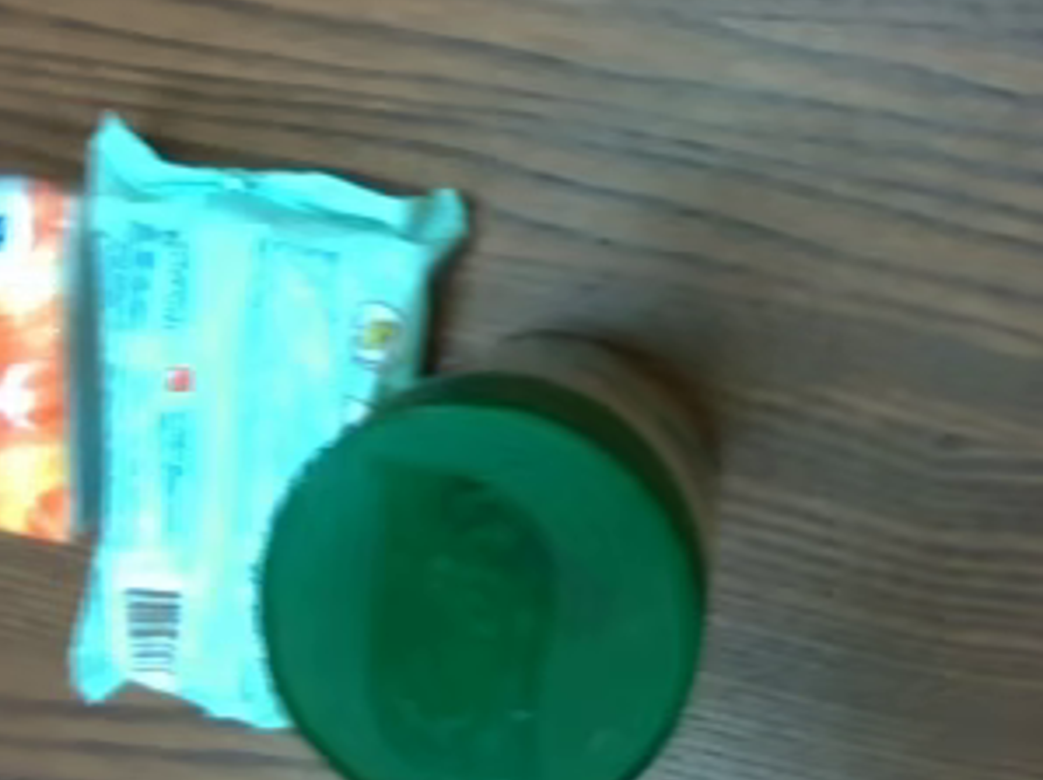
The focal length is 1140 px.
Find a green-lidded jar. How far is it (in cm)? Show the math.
Pixel: (484, 557)
Edges: (262, 569), (706, 593)
Size in pixels = √((706 - 262)² + (593 - 569)²) = 445 px
Physical size ≈ 6.4 cm
Distance from the camera = focal length · physical size / size in pixels = 1140 · 6.4 / 445 = 16.4 cm
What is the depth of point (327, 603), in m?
0.166
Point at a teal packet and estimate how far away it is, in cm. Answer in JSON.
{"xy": [253, 278], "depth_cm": 21.7}
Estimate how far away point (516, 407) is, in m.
0.158
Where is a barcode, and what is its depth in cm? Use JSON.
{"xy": [152, 606], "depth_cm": 24.2}
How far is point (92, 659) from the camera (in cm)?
25.3
